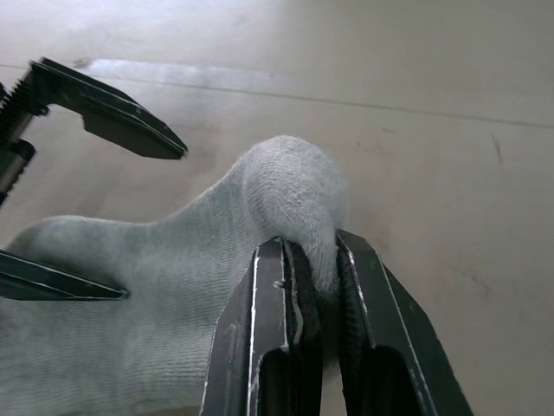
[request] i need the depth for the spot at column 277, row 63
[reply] The camera is 23.2 cm from the spot at column 277, row 63.
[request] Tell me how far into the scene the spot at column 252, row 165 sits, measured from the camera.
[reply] Looks like 10.1 cm.
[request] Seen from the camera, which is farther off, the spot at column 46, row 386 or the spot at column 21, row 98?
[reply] The spot at column 21, row 98, by depth.
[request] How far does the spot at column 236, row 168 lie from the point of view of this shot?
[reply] 11.2 cm, roughly.
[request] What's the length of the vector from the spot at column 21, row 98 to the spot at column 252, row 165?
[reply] 12.1 cm
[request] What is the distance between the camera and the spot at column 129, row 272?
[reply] Close to 13.2 cm.
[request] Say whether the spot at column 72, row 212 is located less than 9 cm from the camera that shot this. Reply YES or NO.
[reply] NO
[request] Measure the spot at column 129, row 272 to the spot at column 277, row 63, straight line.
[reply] About 17.0 cm, straight-line.
